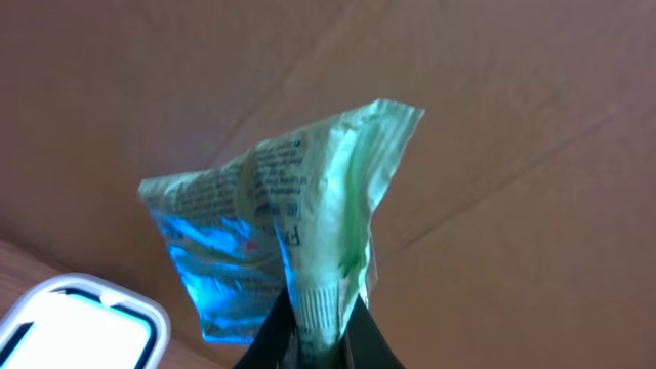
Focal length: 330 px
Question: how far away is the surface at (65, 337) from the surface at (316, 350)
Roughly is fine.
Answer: Roughly 21cm.

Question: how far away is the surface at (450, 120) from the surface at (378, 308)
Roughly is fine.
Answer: Roughly 17cm.

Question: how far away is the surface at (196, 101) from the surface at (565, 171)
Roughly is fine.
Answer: Roughly 22cm.

